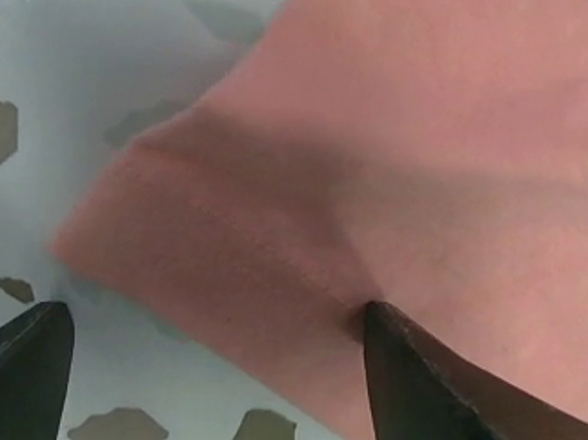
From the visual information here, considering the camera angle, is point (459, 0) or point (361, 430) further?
point (361, 430)

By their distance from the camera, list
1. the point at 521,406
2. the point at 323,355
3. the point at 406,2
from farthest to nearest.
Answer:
the point at 323,355, the point at 406,2, the point at 521,406

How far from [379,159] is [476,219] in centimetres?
2.5

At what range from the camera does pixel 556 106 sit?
13.8cm

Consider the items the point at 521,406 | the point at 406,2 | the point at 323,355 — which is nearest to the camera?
the point at 521,406

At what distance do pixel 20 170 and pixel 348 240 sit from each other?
0.218ft

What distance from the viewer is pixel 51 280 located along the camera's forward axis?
145 millimetres

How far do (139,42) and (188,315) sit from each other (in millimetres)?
58

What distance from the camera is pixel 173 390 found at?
159 millimetres

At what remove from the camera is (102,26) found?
124 mm

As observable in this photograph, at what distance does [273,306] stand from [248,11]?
61mm

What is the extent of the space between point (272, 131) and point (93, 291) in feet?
0.17

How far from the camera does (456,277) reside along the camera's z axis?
0.15m

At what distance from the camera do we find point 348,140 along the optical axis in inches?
5.42

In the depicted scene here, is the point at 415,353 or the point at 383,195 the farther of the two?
the point at 383,195

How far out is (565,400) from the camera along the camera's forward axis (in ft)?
0.56

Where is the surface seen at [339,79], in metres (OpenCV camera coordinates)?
(0.008, -0.026, 0.132)

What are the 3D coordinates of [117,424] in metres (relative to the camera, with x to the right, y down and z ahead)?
(-0.041, 0.047, 0.161)

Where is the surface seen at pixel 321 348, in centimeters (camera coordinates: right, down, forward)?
(0.6, 2.8, 15.7)

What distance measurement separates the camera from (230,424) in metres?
0.16

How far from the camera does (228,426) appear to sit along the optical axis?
0.539ft

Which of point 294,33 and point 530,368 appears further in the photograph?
point 530,368

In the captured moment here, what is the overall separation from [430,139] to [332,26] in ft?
0.10
